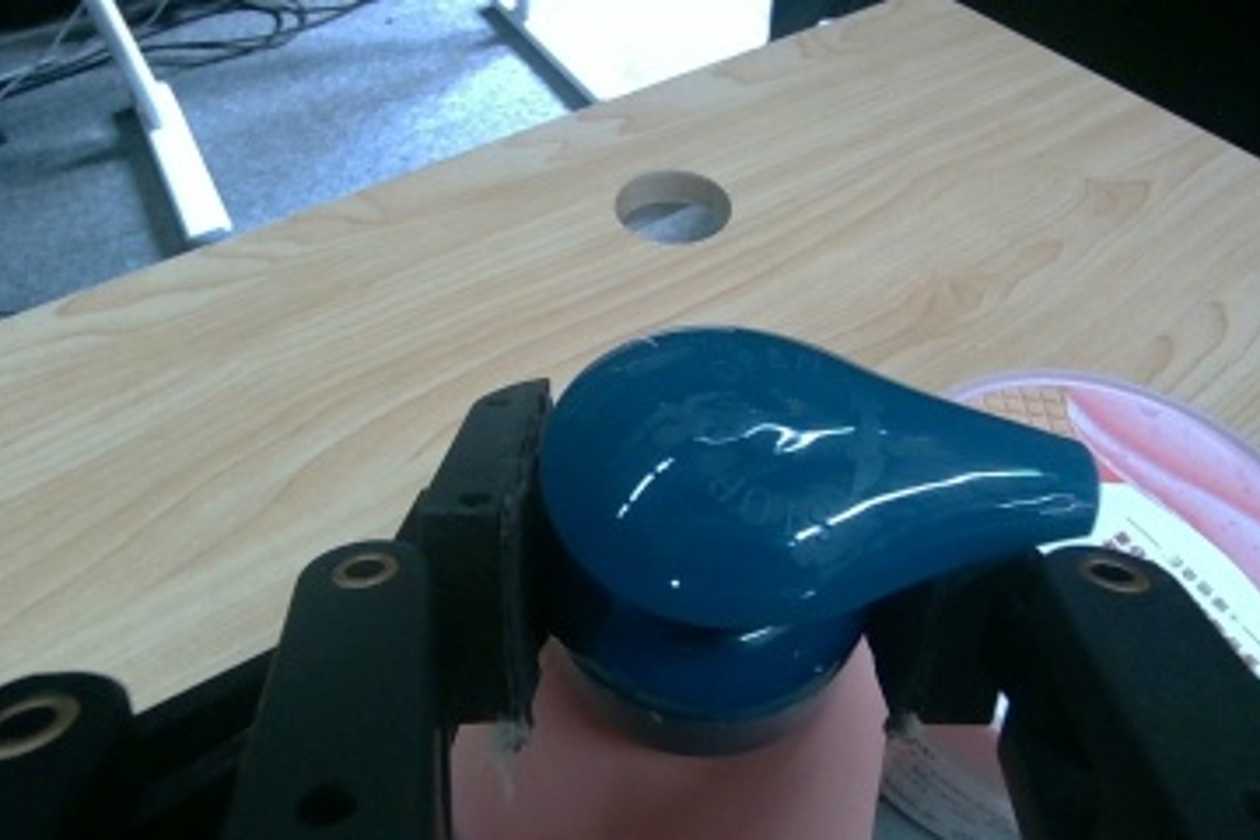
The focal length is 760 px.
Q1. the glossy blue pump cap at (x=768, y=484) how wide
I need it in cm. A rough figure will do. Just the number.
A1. 3

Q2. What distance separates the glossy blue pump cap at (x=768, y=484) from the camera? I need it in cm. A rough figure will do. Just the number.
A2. 7

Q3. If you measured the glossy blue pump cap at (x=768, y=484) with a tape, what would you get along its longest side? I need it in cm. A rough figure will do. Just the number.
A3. 5

